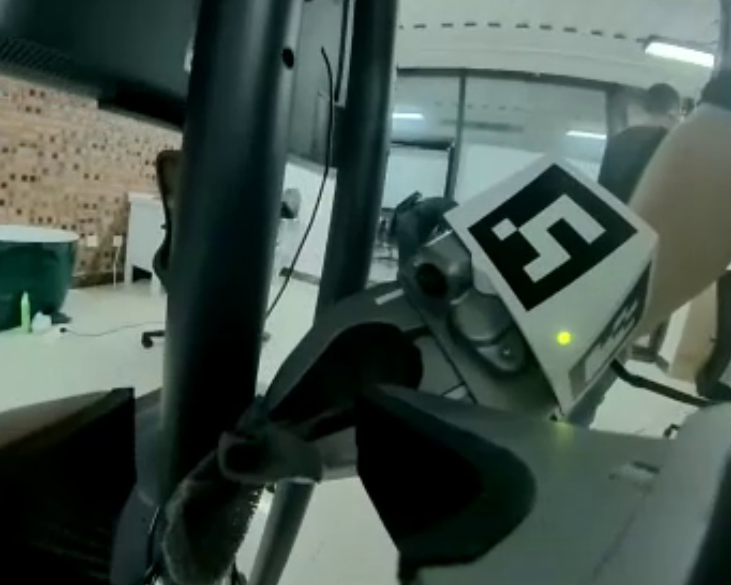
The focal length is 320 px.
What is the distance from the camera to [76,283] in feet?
6.13

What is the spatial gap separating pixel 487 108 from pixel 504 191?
13.124 ft

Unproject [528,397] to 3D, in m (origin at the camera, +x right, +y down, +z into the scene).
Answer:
(0.067, 0.043, 0.137)

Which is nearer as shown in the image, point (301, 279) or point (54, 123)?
point (54, 123)

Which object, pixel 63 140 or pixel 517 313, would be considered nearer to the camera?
pixel 517 313

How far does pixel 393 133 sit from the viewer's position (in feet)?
11.97

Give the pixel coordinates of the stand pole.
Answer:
(228, 230)

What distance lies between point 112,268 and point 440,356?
9.698 ft

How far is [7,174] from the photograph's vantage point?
1.13 m

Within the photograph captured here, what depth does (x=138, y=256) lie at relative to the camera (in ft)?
7.55

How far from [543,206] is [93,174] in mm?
2773

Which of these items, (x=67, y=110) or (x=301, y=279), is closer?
(x=67, y=110)

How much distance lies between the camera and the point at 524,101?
10.760 ft

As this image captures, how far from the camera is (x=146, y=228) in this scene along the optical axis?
2.23m

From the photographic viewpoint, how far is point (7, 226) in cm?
119.8

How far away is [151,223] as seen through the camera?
2224 mm

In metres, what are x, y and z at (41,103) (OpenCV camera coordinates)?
(-2.052, -1.224, 1.180)

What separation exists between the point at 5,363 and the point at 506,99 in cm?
472.3
